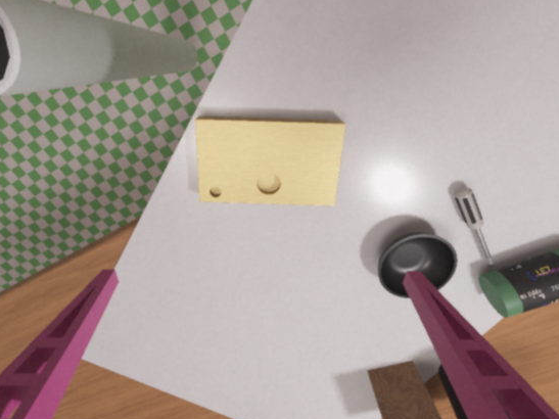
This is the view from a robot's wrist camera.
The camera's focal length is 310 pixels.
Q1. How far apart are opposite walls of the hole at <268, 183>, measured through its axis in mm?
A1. 23 millimeters

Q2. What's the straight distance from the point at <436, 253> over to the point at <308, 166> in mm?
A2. 178 millimeters

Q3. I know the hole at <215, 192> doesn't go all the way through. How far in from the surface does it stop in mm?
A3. 8 millimeters

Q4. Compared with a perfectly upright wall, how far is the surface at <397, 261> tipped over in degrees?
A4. 89°

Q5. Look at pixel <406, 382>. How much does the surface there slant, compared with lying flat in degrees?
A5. 90°

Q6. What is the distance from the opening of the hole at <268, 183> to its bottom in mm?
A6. 8 millimeters

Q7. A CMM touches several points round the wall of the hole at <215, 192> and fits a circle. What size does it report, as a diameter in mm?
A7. 12 millimeters

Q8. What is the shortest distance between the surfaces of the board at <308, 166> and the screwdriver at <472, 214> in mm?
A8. 120 millimeters

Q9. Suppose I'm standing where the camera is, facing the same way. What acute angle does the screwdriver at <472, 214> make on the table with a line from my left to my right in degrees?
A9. 60°

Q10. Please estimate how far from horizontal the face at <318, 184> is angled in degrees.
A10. 0°

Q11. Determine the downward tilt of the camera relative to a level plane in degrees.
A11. 64°

